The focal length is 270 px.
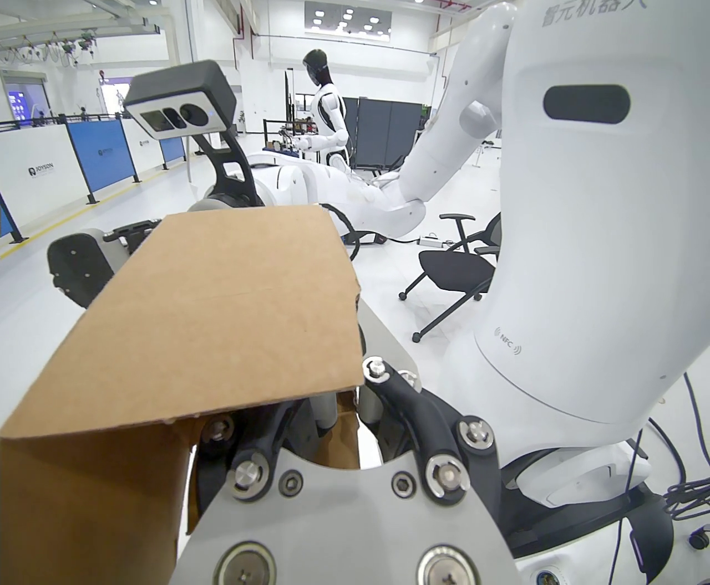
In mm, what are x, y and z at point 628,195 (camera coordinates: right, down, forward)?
(197, -72, 169)

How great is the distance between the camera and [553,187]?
21.6 centimetres

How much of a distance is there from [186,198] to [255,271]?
452.2 centimetres

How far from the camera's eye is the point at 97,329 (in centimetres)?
6.2

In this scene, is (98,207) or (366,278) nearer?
(366,278)

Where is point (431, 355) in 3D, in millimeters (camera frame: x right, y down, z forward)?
(490, 319, 1516)

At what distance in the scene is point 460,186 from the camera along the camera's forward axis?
4.934 m

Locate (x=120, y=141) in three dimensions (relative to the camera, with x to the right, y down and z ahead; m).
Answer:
(-3.414, -2.396, 3.775)

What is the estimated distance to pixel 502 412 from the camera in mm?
302

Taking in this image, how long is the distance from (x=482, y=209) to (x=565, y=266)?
14.381 feet

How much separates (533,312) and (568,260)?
62 millimetres

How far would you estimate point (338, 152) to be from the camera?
226.4 centimetres

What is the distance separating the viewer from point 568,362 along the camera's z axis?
0.801 feet

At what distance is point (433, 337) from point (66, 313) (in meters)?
2.406

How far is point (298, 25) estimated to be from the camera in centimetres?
534.8

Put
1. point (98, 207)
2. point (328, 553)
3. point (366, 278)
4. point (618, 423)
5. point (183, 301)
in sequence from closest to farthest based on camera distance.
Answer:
point (328, 553) < point (183, 301) < point (618, 423) < point (366, 278) < point (98, 207)

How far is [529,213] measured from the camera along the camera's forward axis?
0.808 ft

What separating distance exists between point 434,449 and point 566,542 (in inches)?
33.24

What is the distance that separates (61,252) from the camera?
0.170m

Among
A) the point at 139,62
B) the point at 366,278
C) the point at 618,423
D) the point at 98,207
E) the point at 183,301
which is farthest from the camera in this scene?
the point at 139,62

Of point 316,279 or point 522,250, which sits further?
point 522,250

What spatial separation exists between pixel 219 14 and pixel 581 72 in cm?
810.0

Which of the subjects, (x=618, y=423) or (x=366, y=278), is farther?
(x=366, y=278)
